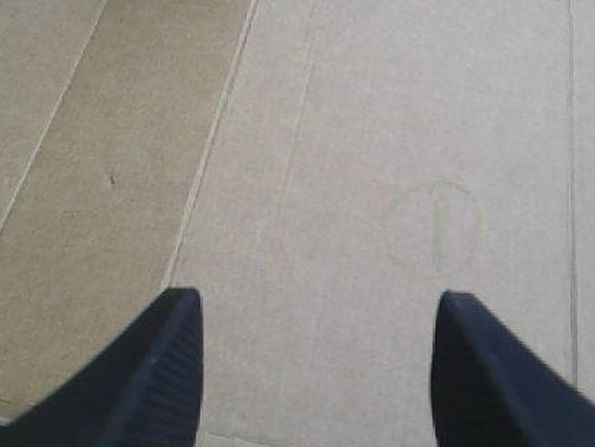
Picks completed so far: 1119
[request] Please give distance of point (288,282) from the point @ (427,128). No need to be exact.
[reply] 114mm
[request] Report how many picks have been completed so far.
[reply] So far, 1119 picks have been completed.
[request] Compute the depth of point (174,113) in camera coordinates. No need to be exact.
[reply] 405mm
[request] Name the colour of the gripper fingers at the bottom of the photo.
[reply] Dark grey, nearly black.
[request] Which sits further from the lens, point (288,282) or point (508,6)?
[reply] point (508,6)
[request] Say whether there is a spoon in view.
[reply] No, there isn't.
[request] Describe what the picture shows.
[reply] Two dark gripper fingers are over a flat, pale, cardboard-like surface with straight creases, a browner strip on the left and a faint circled vertical mark on the right.
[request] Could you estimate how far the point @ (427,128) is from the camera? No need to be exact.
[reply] 384mm
